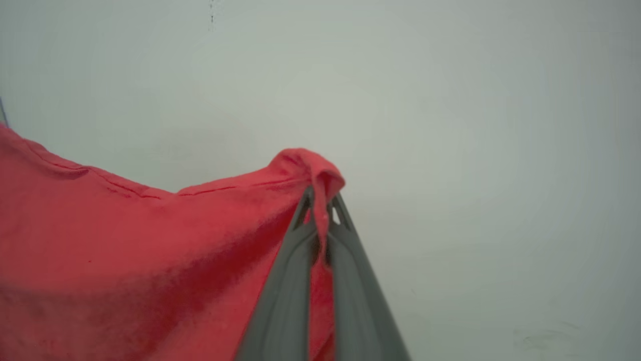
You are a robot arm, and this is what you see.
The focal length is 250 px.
- In three-dimensional space, how far apart are the surface at column 374, row 240 and the surface at column 412, row 210 (centimeters)?
= 8.5
- Estimate the real-world distance between the surface at column 438, row 226 and the surface at column 560, row 101. Answer in centimeters.
= 27.7
- Range to the surface at column 412, row 210 (centimeters)?
= 39.1
- For this image, determine the depth of the surface at column 560, row 101. Answer in centimeters.
= 37.0
- In this image, is the surface at column 438, row 226 over 20 cm away from the camera?
= Yes
- Measure the surface at column 423, row 278 to the surface at column 435, row 118, straight line. Answer in centimeters.
= 26.5
- Tell me the distance from the viewpoint to the surface at column 423, row 278. Answer in centimeters.
= 41.3
- The surface at column 439, row 297 — depth (centimeters)?
= 41.3
